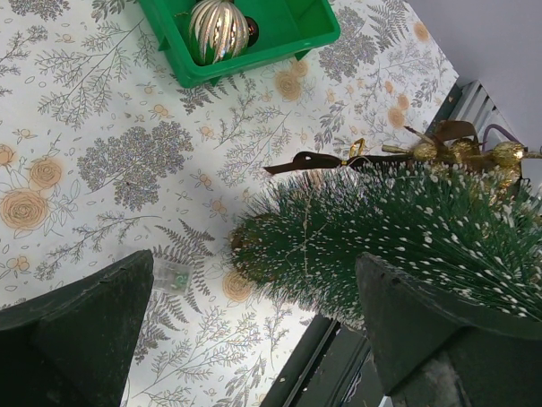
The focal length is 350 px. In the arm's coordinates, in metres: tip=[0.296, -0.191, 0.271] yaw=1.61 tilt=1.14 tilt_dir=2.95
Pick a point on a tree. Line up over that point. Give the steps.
Tree: at (453, 229)
Spot straight below the gripper: (146, 278)
Gap right in the image ~ 0.087 m
Gap up in the image ~ 0.015 m
Image right, in the arm's axes = (cos(yaw), sin(yaw)) = (cos(1.61), sin(1.61)) = (-0.039, 0.999)
Image up, in the arm's axes = (-sin(yaw), cos(yaw)) = (-0.999, -0.039)
Move = gap right * image right + gap up * image up = 0.087 * (-0.039, 0.999) + 0.015 * (-0.999, -0.039) = (-0.018, 0.086) m
Target = tip + move = (0.296, -0.191) + (-0.018, 0.086) = (0.278, -0.105) m
Distance to move = sqrt((-0.018)**2 + 0.086**2) = 0.088 m
Lined up already (within 0.02 m)? 0.088 >= 0.02, so no
